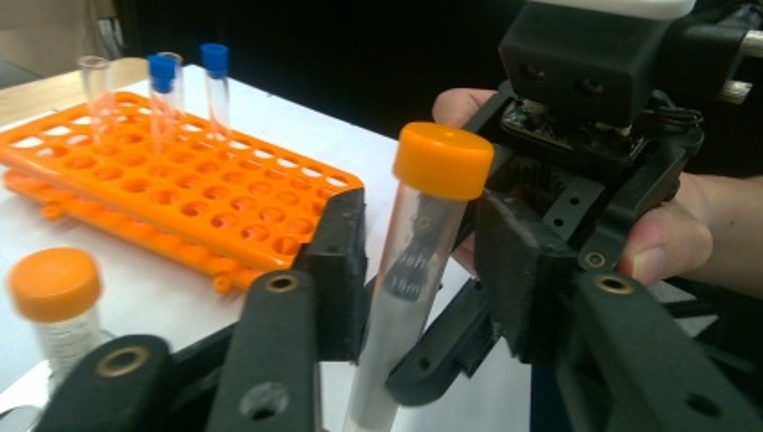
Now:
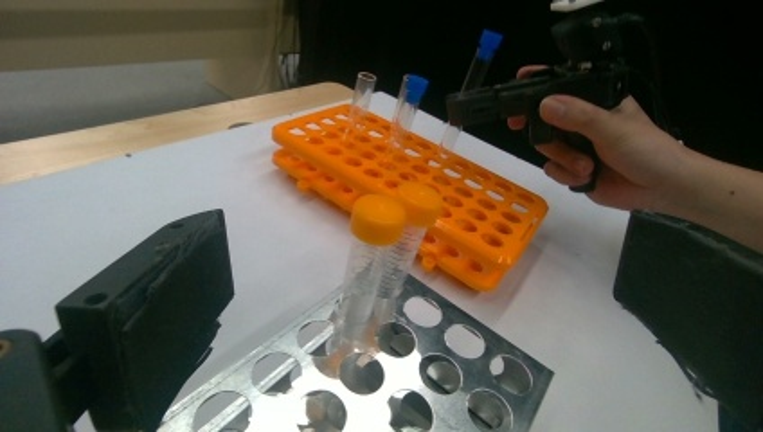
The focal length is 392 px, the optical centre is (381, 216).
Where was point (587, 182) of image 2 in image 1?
hidden
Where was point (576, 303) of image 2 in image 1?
hidden
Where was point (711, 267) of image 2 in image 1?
on the gripper
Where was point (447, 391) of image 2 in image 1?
out of view
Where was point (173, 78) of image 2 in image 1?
out of view
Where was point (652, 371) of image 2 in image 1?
hidden
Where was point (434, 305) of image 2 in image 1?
hidden
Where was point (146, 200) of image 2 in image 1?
out of view
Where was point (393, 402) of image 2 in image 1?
out of view
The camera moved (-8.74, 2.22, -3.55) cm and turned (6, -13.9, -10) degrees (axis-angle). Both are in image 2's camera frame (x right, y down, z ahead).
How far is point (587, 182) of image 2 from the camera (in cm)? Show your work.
Match in image 1: hidden, so can't triangulate
Depth ~ 34.3 cm
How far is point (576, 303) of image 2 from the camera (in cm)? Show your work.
Match in image 1: hidden, so can't triangulate
Depth ~ 32.7 cm
